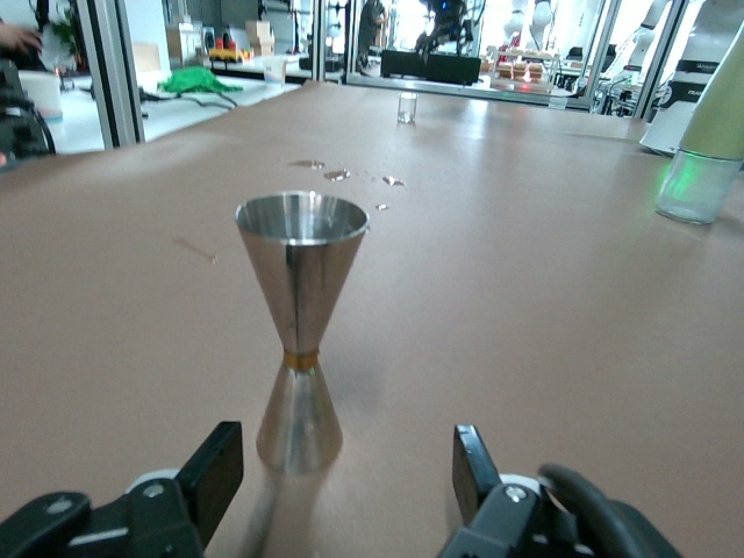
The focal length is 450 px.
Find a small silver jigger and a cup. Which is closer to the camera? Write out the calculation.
Small silver jigger: pixel (298, 278), depth ≈ 15.1 cm
Cup: pixel (407, 104), depth ≈ 113.5 cm
Comparison: 15.1 < 113.5
Closer: small silver jigger
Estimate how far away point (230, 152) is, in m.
0.686
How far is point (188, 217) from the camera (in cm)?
45.2
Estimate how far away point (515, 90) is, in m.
2.258
